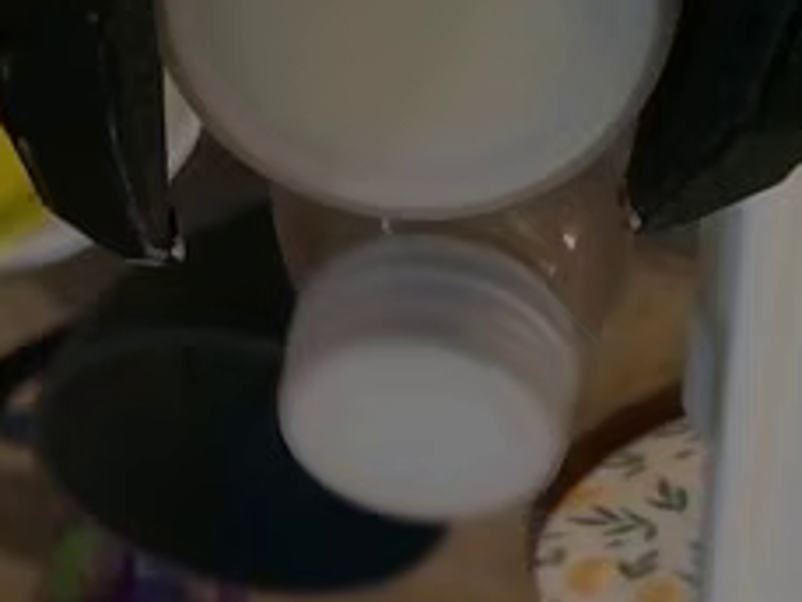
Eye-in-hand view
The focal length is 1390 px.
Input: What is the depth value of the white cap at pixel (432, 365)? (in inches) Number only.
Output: 5.3
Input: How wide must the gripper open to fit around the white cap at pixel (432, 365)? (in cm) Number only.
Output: 2.9
